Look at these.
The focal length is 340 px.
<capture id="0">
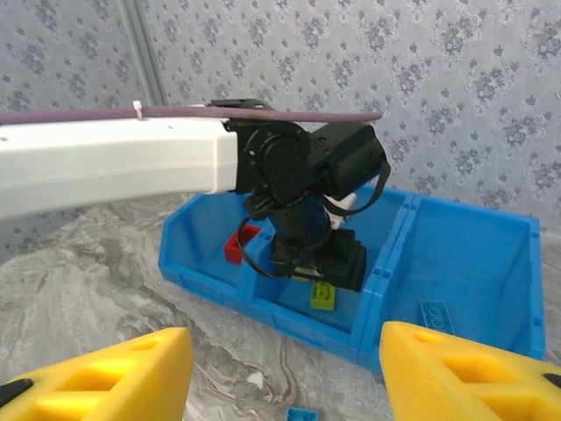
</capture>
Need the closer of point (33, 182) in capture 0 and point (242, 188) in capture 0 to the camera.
point (33, 182) in capture 0
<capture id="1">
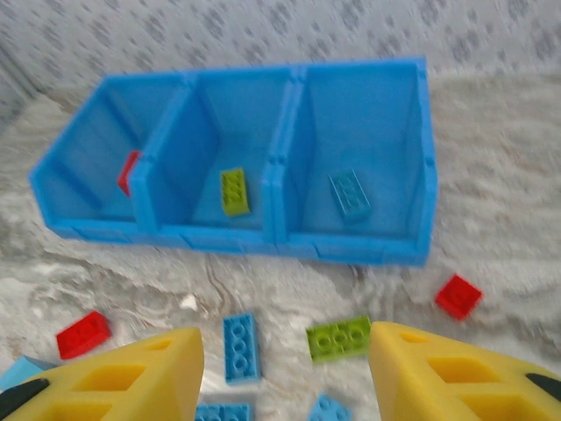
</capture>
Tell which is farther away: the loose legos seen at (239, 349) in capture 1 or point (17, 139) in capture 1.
Point (17, 139) in capture 1 sits farther back.
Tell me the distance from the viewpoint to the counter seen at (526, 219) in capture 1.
About 386 mm.
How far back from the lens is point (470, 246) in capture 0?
It's roughly 479 mm from the lens.
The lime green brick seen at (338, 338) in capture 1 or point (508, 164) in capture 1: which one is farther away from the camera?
Point (508, 164) in capture 1 sits farther back.
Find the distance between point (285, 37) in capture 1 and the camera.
Maybe 578 mm.
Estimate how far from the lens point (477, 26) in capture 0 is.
About 478 mm from the camera.
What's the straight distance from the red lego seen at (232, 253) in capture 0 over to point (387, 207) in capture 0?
Looks like 250 mm.
